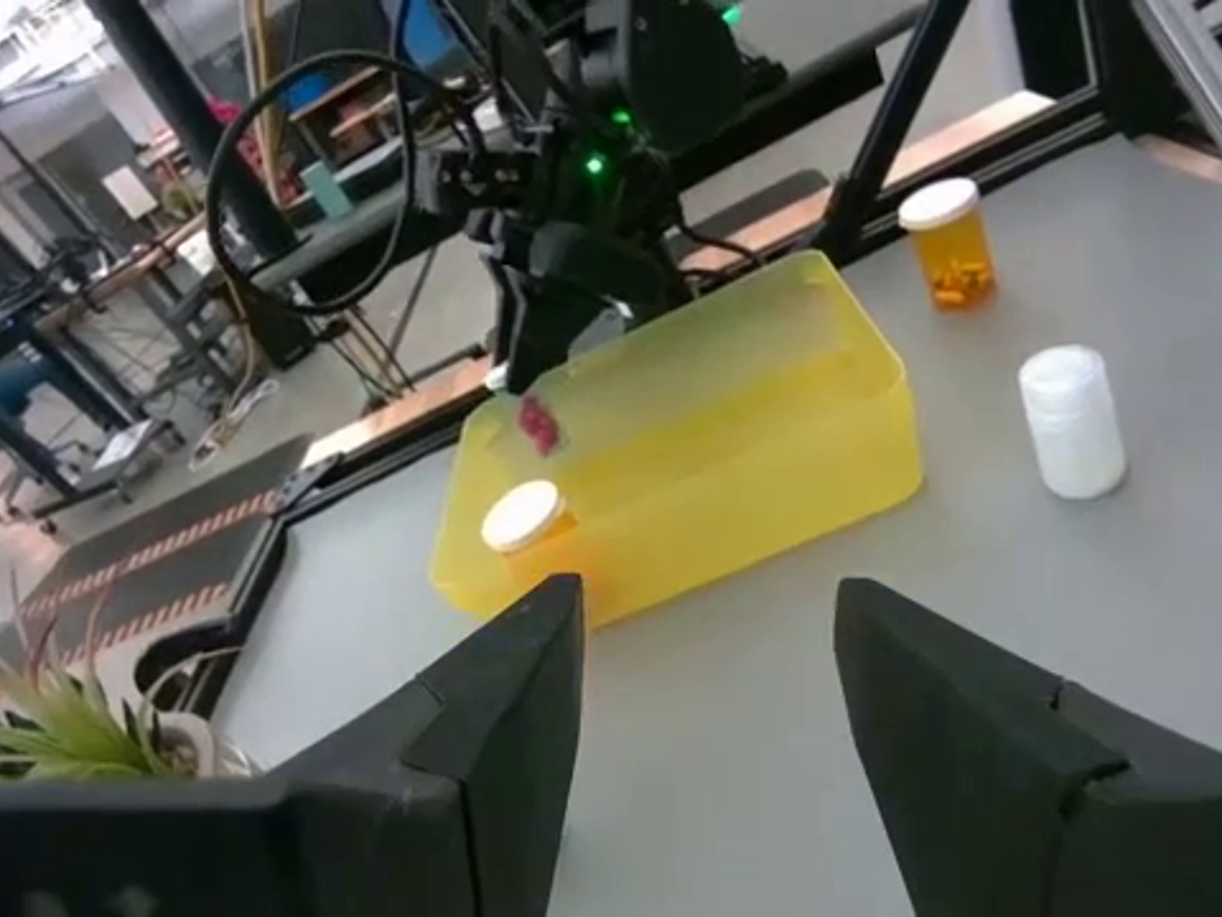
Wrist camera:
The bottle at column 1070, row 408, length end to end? 0.067m
